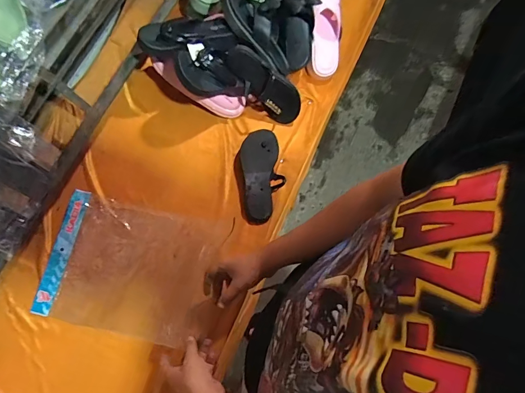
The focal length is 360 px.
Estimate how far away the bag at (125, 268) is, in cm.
82.0
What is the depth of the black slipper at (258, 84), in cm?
88.0
